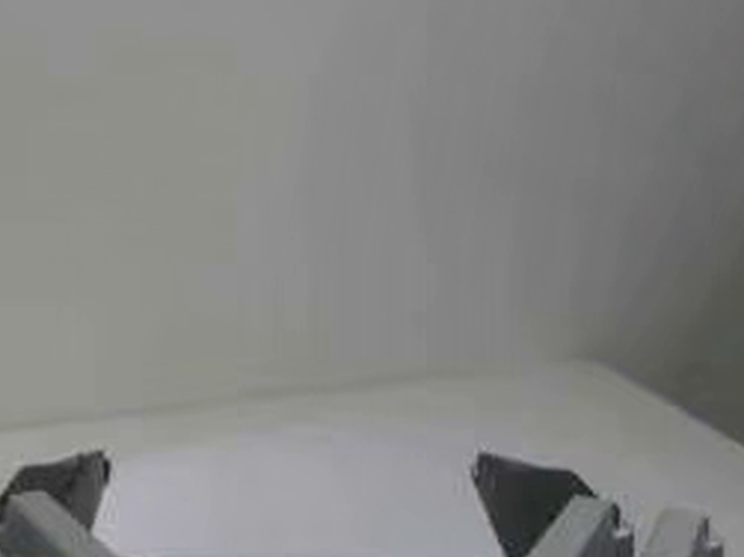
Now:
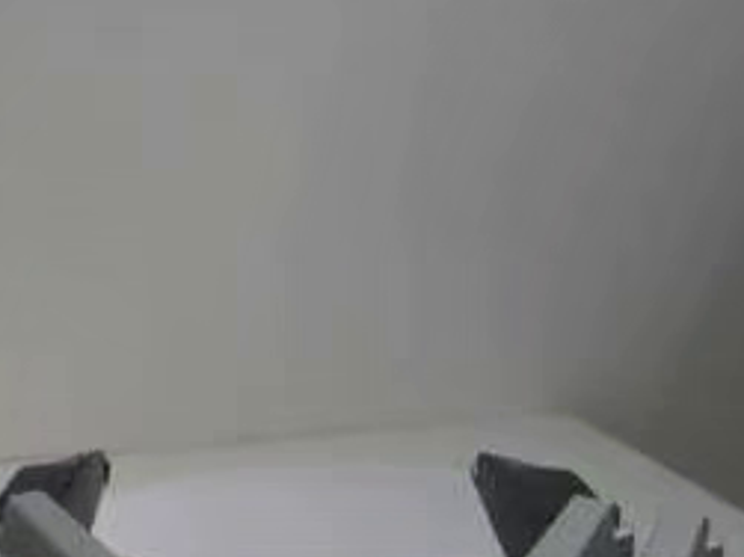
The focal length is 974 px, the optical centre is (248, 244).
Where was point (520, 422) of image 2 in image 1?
[540, 371]
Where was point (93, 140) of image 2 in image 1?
[98, 100]
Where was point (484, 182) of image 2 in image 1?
[502, 126]
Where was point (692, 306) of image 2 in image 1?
[721, 247]
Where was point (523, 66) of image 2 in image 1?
[540, 4]
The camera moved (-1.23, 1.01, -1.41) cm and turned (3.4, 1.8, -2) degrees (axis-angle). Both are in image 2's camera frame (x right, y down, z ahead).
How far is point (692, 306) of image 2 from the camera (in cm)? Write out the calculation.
Same point in image 1: (721, 247)
Lens distortion: small
Without the rotation = (721, 247) rotated by (-3.4, -1.8, 2) degrees = (683, 320)
Parallax in y = 320 - 306 = 14 px
Pixels from centre = 320 - 244 = 76 px
Depth = (focal length × move down - pixels from centre × move ahead) / parallax = (974 × 1.01 - 76 × (-1.41)) / 14 = (983.74 - (-107.16)) / 14 = 1090.9 / 14 = 77.9 cm
